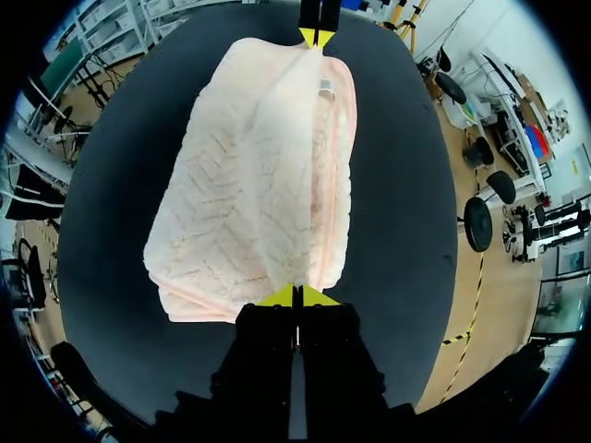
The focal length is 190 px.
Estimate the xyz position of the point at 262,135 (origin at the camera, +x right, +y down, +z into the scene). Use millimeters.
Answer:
(-31, -70, 151)

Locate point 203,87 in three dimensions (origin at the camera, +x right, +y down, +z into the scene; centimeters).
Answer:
(-14.7, -20.1, 22.1)

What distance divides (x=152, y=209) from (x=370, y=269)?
25.6 cm

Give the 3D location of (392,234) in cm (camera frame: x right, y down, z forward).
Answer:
(10.8, 1.9, 20.7)

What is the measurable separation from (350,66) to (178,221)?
358 mm

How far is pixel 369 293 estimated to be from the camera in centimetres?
19.0

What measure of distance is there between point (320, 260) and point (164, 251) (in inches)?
4.98

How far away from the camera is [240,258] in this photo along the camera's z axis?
14.2 cm

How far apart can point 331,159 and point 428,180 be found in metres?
0.167

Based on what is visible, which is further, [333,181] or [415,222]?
[415,222]

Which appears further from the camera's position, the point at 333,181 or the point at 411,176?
the point at 411,176

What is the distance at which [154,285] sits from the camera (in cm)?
16.2

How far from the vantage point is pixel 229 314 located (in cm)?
13.7

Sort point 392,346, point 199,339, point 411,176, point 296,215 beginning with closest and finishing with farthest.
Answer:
point 296,215
point 199,339
point 392,346
point 411,176

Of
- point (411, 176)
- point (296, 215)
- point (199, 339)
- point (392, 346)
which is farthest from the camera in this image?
point (411, 176)

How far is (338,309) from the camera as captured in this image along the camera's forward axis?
0.273 feet

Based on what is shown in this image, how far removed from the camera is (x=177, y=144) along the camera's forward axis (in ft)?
0.649

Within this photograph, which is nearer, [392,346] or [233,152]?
[233,152]

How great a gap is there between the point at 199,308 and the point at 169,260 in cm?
4.6

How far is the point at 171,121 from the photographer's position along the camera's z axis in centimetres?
20.3

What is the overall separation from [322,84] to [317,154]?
0.098 meters

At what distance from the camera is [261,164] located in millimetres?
145

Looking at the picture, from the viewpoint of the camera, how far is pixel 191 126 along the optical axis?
162 millimetres
